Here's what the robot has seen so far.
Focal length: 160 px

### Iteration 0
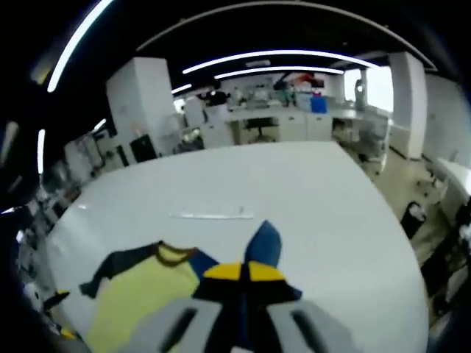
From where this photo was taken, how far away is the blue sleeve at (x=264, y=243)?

0.15 m

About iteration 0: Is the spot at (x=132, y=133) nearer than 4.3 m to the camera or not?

yes

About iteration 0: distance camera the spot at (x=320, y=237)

0.33 m


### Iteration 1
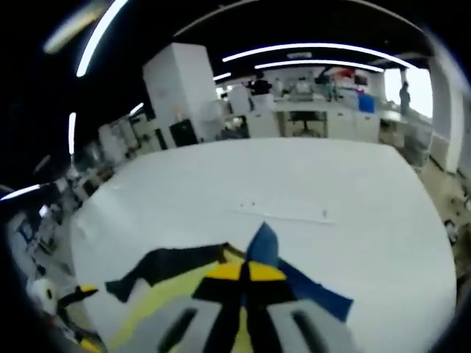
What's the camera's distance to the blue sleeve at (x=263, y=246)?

0.15 m

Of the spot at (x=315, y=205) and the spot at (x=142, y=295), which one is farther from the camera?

the spot at (x=315, y=205)

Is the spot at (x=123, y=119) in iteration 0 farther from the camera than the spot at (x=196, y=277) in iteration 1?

yes

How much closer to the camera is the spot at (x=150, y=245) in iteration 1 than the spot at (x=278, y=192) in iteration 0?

0.11 m

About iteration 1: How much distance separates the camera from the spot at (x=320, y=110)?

1.74 m

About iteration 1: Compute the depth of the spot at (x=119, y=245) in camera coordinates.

0.41 m

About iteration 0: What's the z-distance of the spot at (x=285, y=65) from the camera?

4.50 m

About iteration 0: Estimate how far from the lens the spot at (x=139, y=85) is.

1.74 m

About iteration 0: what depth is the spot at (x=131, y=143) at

2.13 m

